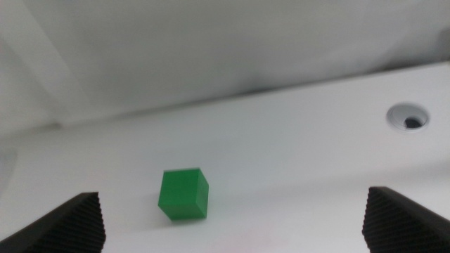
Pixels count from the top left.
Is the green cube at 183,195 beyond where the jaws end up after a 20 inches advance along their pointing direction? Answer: No.
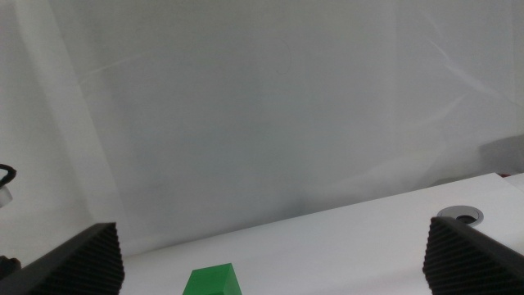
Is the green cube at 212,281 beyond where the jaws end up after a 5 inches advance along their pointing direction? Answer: Yes.
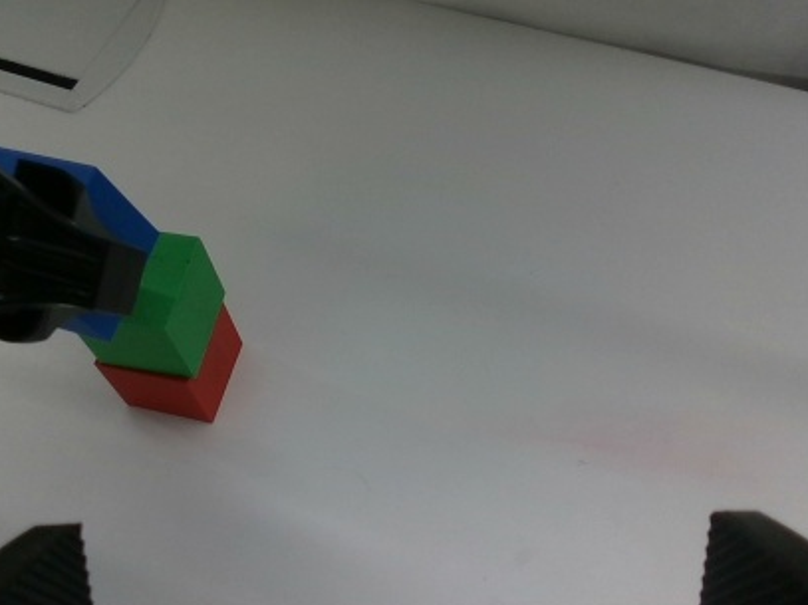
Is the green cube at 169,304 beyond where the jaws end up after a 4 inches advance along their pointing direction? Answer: Yes.
